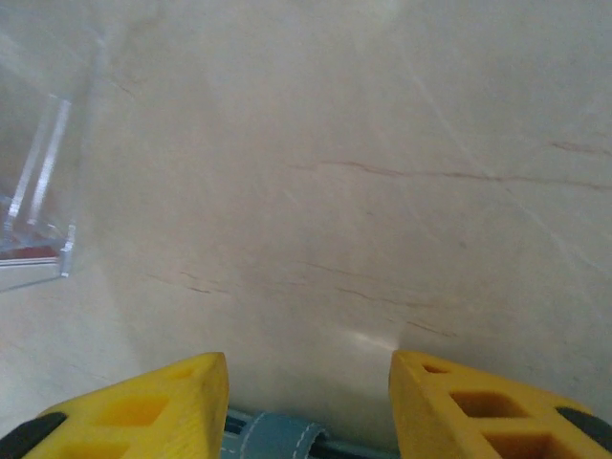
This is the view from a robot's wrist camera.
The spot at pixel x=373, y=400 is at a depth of 101 millimeters.
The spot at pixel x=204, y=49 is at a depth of 97 millimeters.
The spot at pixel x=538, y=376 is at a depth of 79 millimeters.
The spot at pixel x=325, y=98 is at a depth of 86 millimeters.
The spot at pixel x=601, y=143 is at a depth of 65 millimeters.
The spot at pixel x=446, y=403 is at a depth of 65 millimeters.
